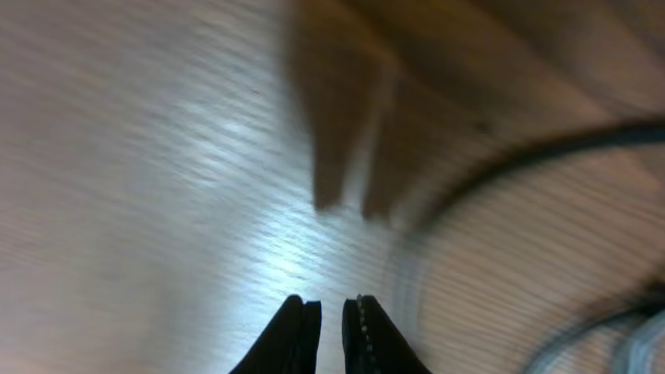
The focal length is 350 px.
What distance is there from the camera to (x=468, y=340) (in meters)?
0.138

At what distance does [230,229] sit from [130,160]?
36 millimetres

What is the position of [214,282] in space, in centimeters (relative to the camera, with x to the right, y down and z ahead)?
(-4.2, 3.4, 12.6)

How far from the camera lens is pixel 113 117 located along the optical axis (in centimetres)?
9.7

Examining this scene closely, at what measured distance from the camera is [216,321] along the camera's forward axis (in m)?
0.137

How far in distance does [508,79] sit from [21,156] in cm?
13.9

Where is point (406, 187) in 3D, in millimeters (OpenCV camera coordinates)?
(22, 0, 105)

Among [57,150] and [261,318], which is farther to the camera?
[261,318]

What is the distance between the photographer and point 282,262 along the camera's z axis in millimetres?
120

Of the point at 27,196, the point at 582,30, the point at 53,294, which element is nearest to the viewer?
the point at 582,30

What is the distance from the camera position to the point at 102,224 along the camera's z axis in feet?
0.378

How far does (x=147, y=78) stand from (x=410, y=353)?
0.090 metres

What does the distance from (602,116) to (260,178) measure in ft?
0.310

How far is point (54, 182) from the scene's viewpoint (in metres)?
0.108

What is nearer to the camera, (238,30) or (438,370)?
(238,30)

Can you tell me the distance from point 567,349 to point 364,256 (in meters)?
0.095

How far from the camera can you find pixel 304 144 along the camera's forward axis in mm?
99

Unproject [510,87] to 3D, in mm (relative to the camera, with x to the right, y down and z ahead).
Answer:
(45, -25, 90)

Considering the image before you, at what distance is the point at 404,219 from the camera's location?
11.0cm

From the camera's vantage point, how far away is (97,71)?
0.091 metres

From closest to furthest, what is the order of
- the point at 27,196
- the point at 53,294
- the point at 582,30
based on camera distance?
the point at 582,30, the point at 27,196, the point at 53,294

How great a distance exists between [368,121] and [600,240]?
0.086m

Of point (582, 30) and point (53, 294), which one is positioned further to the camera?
point (53, 294)
